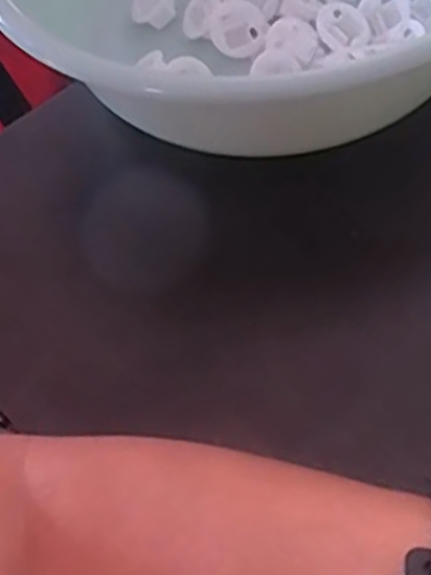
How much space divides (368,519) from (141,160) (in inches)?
9.60

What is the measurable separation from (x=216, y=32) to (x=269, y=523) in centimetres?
30.9

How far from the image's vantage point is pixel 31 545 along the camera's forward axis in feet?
0.88

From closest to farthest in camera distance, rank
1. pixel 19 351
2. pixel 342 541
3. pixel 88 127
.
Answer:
pixel 342 541 < pixel 19 351 < pixel 88 127

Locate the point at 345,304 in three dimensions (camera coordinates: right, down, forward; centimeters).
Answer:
(6.1, 0.8, 37.4)

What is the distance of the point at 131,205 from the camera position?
42.4 cm

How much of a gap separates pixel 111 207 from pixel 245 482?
19.7cm

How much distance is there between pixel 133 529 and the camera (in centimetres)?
26.7

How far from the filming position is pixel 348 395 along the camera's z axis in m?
0.34

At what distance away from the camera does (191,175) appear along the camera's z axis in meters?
0.43

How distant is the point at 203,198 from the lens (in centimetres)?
42.3

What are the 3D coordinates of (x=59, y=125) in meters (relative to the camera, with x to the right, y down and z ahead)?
(-0.088, -0.091, 0.459)

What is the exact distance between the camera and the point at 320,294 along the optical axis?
38.0 cm

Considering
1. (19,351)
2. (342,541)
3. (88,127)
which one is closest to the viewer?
(342,541)

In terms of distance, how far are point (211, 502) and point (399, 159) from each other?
222mm

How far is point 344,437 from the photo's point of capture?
333 mm

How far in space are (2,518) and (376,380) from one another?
0.527 ft

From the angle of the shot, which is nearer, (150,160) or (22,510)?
(22,510)

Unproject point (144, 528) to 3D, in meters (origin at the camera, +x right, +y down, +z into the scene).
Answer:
(-0.022, 0.077, 0.267)

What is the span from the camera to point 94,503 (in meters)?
0.27

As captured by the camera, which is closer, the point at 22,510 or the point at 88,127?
the point at 22,510

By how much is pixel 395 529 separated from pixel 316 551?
2.6 centimetres

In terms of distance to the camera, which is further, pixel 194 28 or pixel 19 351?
pixel 194 28
